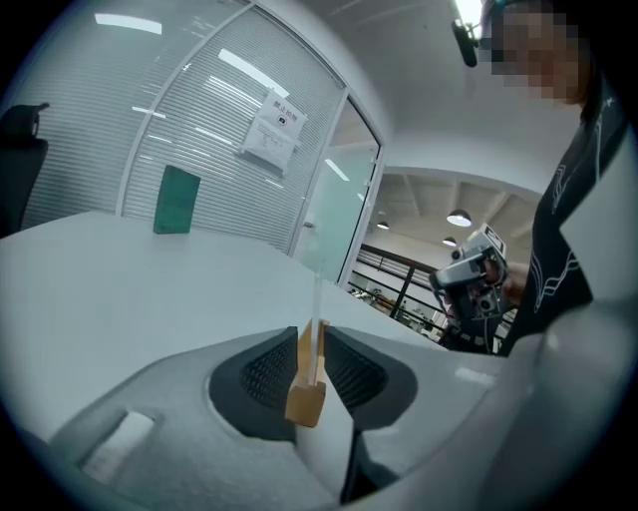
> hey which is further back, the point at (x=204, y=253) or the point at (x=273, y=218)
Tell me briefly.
Farther: the point at (x=273, y=218)
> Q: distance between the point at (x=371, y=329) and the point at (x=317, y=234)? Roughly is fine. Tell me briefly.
About 154 cm apart.
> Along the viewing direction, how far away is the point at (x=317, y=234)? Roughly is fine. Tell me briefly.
It's 179 cm away.
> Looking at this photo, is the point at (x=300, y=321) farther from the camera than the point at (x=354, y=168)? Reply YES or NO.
NO
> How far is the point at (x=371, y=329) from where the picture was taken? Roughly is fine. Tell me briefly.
That's 31 cm.
